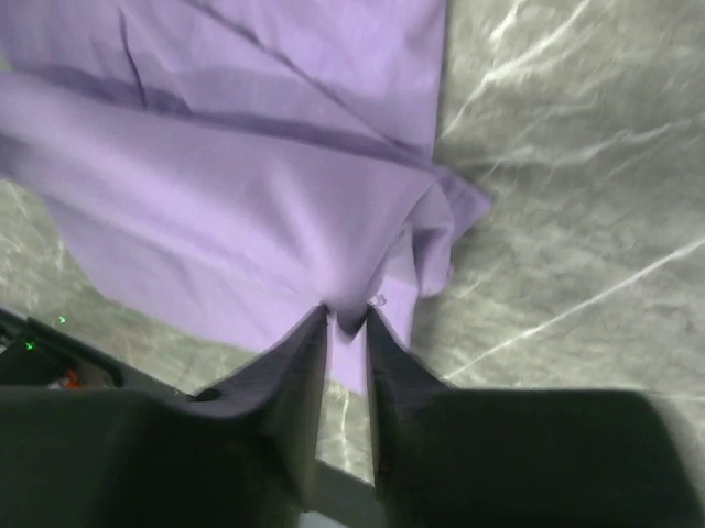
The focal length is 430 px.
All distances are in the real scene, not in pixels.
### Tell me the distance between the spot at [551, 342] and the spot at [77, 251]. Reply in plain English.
In the real scene, the spot at [551, 342] and the spot at [77, 251] are separated by 31.0 cm, point to point.

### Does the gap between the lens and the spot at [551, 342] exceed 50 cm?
no

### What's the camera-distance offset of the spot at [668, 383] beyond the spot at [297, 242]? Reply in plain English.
The range offset of the spot at [668, 383] beyond the spot at [297, 242] is 4.1 cm.

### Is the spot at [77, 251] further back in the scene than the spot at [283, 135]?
yes

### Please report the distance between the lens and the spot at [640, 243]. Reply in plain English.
Along the camera's viewing axis, the spot at [640, 243] is 17.9 cm out.

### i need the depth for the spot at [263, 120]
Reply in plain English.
From the look of it, the spot at [263, 120] is 19.7 cm from the camera.

